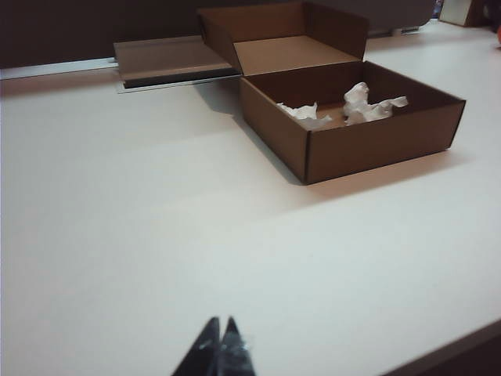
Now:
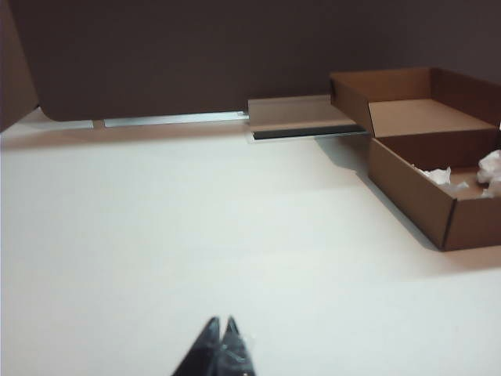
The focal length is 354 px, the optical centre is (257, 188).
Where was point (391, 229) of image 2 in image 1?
[261, 169]
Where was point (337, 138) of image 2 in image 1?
[214, 82]
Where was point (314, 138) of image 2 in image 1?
[190, 83]
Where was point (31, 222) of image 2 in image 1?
out of view
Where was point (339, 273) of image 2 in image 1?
[204, 221]
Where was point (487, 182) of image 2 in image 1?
[349, 114]
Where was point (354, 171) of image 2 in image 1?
[230, 115]
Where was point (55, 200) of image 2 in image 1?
out of view
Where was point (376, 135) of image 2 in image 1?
[245, 74]
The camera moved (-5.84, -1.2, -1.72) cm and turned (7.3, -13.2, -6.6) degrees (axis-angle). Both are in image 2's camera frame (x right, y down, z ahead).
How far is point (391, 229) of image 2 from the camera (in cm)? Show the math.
In image 1: (261, 169)
Lens distortion: small
Corrected for the turn = (261, 169) rotated by (-7.3, 13.2, 6.6) degrees = (344, 220)
Parallax in x = 344 - 391 = -47 px
Pixels from centre = 344 - 257 = 87 px
Depth = (focal length * move right - pixels from centre * move ahead) / parallax = (354 * (-5.84) - 87 * (-1.72)) / (-47) = (-2067.36 - (-149.64)) / (-47) = -1917.72 / (-47) = 40.8 cm
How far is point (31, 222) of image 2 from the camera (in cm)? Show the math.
In image 1: out of view, so can't triangulate
Depth: about 44.3 cm
